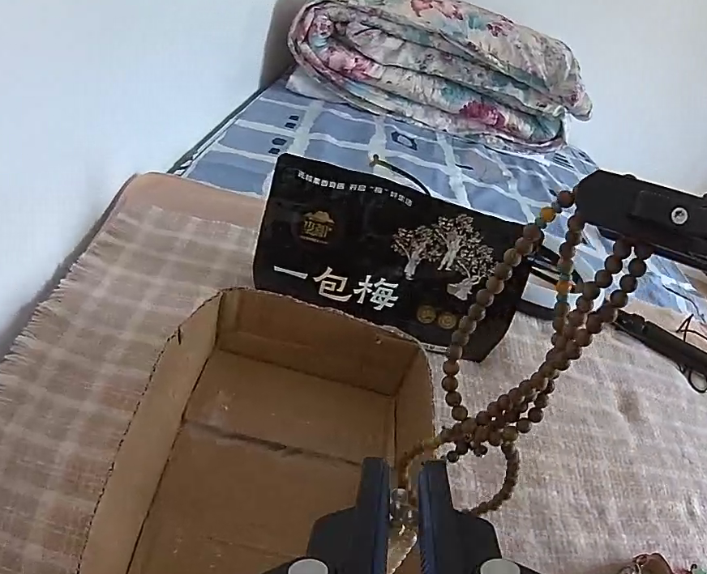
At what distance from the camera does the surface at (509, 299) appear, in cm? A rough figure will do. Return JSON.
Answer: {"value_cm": 43}
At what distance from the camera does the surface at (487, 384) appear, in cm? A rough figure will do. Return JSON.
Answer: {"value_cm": 45}
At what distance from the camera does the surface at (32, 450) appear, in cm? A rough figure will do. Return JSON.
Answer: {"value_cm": 28}
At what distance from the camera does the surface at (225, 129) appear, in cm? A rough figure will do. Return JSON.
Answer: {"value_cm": 88}
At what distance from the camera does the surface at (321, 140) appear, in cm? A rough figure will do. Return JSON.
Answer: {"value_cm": 91}
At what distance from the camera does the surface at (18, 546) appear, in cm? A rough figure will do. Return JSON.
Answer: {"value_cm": 22}
